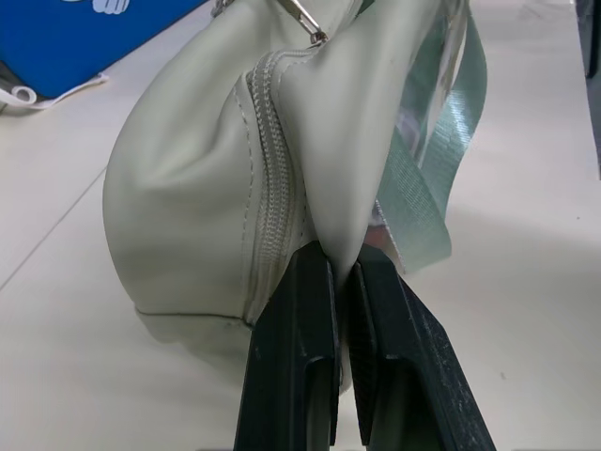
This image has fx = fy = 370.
What's the distance from my viewpoint to the point at (x=378, y=77)?

I'd say 82 millimeters.

Looking at this photo, what's the depth of the point at (x=591, y=222)?

223 millimeters.

Compute the depth of the point at (x=337, y=166) in camera coordinates.

Close to 78 millimeters.

Is the point at (x=266, y=23) further away from the camera than the point at (x=35, y=272)? (yes/no)

no

